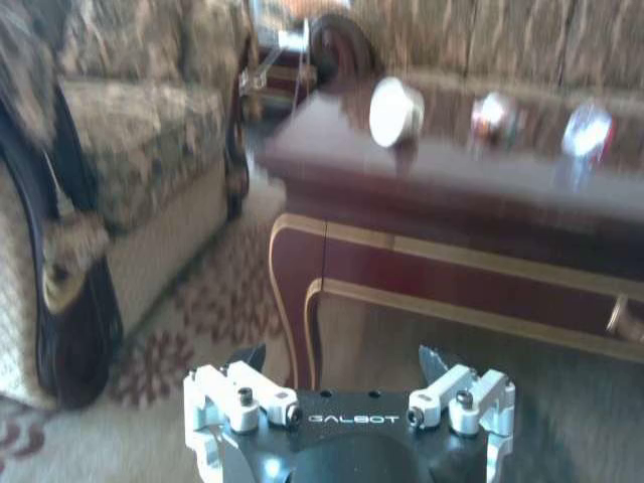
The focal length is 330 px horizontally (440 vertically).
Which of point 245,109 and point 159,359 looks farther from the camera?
point 245,109

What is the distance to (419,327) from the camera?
1.058 m

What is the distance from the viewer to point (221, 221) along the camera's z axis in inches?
52.58

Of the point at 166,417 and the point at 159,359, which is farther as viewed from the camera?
the point at 159,359

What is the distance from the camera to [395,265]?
0.587m

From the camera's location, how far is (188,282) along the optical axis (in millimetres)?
1138

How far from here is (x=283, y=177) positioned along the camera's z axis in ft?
1.748

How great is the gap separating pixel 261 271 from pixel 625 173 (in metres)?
1.015

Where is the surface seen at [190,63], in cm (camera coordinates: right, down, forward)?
(-47.8, -47.6, 116.2)

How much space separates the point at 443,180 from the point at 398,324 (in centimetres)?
62.6

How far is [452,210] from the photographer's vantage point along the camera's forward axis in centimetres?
49.1

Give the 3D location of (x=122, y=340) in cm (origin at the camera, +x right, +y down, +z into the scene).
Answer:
(-54.4, 19.9, 87.1)

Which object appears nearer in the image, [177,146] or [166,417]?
[166,417]

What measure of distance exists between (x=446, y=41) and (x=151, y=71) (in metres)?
1.636

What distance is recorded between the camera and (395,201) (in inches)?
19.94

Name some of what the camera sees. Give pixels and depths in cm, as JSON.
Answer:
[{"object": "cup", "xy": [394, 111], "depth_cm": 59.3}]

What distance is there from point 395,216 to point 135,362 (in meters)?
0.776

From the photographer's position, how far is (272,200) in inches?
63.06
